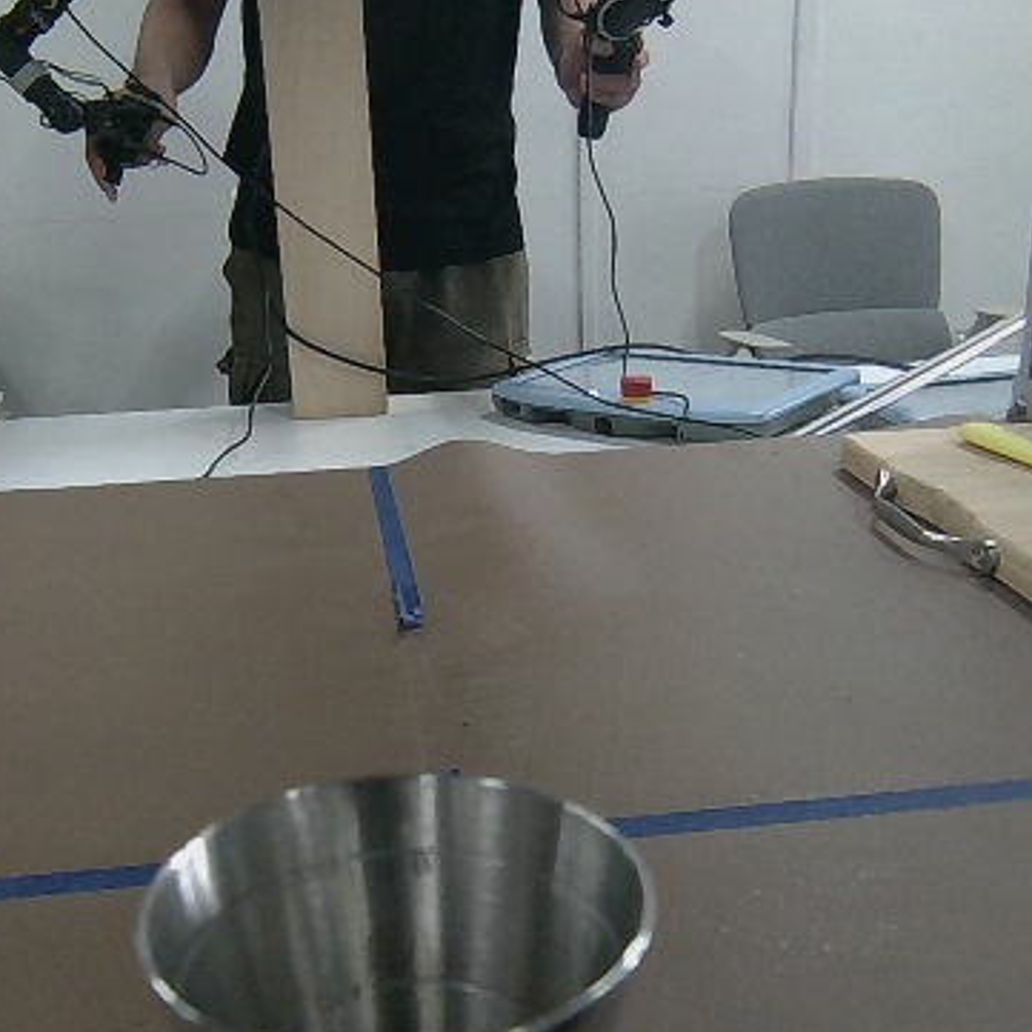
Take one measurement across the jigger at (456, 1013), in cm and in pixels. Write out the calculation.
Physical size ≈ 3.9 cm
Edges: (170, 1013), (618, 1013)
Apparent size = 618 - 170 = 448 px
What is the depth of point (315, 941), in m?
0.148
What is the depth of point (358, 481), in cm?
70.7
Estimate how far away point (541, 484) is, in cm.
68.4
